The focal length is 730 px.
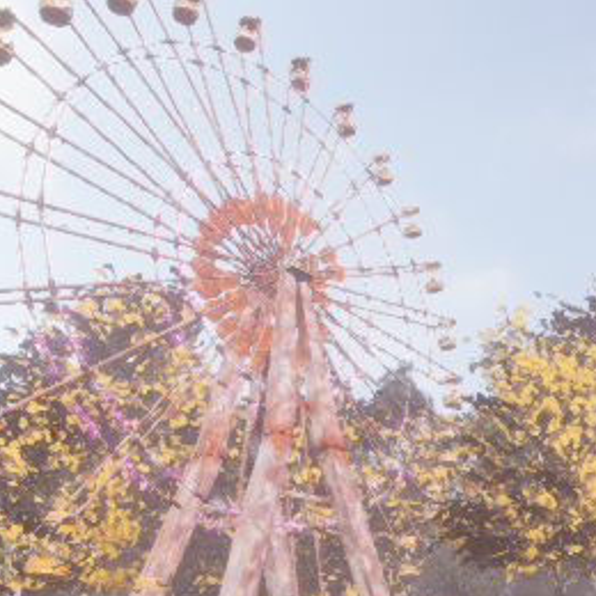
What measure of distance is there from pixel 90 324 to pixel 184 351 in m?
9.22

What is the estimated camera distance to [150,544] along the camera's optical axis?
73.4 metres

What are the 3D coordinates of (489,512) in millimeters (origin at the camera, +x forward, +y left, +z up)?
(37919, -10396, -11513)

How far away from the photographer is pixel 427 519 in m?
55.0

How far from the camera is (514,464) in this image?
140ft

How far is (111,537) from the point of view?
153 feet

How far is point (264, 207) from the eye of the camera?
51569 mm

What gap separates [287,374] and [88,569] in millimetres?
14704

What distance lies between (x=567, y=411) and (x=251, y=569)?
18.7 m

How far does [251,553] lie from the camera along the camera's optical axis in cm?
3714

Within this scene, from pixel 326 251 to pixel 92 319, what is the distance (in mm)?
27479

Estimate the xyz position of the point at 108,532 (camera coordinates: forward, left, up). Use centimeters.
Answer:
(4671, 1038, -1387)

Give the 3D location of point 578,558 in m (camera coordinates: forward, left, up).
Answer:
(42.59, -17.39, -16.13)

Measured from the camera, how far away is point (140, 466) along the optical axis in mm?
70687

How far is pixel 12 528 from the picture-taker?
4313cm

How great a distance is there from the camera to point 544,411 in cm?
4055
